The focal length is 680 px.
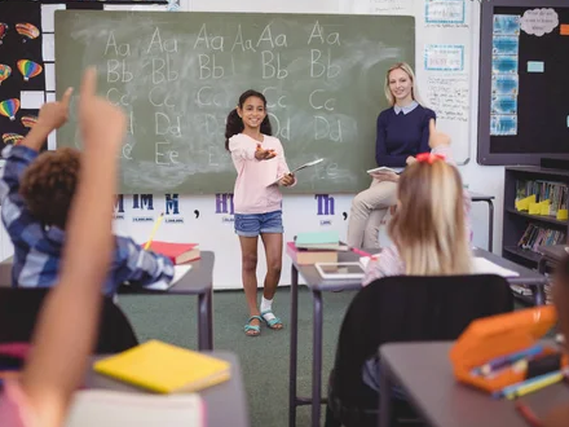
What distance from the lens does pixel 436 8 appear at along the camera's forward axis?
192 inches

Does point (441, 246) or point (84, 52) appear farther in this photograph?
point (84, 52)

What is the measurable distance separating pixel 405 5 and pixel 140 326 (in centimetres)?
286

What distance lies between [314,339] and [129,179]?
2.89 meters

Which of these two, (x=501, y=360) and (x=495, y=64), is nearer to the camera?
(x=501, y=360)

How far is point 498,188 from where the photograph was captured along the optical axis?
5141mm

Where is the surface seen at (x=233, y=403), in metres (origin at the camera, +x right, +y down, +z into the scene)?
(-0.08, 0.30, 1.06)

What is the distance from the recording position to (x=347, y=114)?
15.9ft

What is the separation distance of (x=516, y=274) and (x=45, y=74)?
12.0 ft

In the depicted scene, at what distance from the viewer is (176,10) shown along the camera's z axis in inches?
183

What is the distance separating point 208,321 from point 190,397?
1.13 metres

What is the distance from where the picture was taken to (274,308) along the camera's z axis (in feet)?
14.7

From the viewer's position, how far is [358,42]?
4772mm

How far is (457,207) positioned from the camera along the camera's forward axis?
1.84m

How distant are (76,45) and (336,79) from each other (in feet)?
5.90

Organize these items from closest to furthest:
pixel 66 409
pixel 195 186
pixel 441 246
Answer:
pixel 66 409
pixel 441 246
pixel 195 186

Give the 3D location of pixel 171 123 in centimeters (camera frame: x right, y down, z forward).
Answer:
(-79, -63, 472)

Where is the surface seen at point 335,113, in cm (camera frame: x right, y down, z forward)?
(36, -71, 482)

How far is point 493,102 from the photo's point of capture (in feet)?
16.4

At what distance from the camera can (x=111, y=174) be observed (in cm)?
81

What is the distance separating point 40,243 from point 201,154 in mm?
2967

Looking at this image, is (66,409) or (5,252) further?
(5,252)

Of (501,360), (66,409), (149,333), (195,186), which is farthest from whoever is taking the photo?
(195,186)
